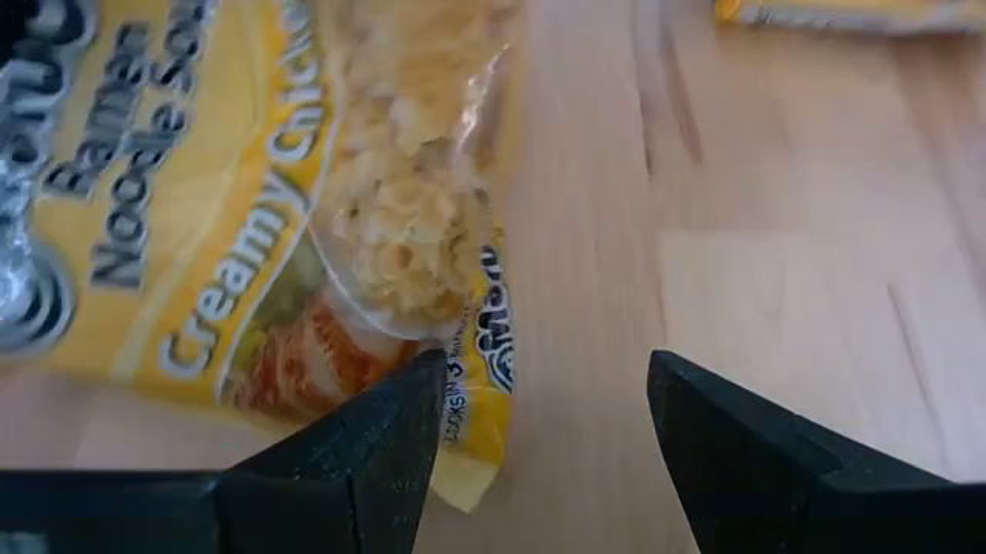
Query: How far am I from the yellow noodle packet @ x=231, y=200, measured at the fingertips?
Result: 3 in
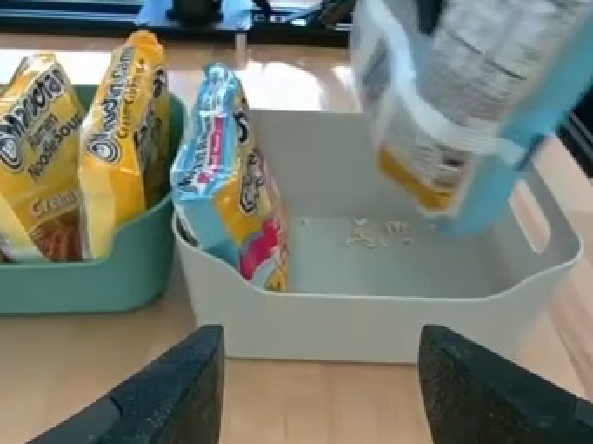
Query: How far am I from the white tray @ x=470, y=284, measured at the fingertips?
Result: 11 in
